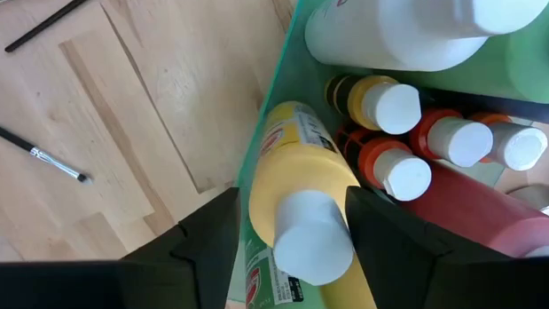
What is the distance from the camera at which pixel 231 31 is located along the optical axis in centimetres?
22.5

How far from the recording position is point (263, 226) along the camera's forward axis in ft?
0.404

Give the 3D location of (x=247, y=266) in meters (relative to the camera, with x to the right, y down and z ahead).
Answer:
(-0.019, 0.082, 0.209)

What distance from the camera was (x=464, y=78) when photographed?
142 millimetres

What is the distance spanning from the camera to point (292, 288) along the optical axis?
0.166 m

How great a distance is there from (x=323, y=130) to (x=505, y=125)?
0.367 feet

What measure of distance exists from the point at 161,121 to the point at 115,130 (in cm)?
3.9

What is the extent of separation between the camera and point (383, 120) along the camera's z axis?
0.153 m

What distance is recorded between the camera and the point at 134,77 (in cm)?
22.7

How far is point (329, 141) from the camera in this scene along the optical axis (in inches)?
6.03

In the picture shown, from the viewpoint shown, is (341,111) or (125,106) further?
(125,106)

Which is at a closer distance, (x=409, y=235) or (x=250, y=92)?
(x=409, y=235)

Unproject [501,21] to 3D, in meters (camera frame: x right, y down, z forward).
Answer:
(0.064, -0.037, 0.080)

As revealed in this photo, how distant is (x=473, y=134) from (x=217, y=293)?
159mm

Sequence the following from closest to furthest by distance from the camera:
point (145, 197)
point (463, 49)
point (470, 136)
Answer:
1. point (463, 49)
2. point (470, 136)
3. point (145, 197)

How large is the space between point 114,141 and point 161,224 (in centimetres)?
8.5

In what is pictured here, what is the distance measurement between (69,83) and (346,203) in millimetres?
234

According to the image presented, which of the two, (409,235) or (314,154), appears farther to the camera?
(314,154)

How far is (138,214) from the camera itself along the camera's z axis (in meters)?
0.262

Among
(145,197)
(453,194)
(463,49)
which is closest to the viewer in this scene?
(463,49)

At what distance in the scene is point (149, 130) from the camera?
24.1cm

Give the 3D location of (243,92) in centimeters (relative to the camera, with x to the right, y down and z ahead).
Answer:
(-2.6, -5.1, 23.9)

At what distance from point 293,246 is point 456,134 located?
0.124 meters
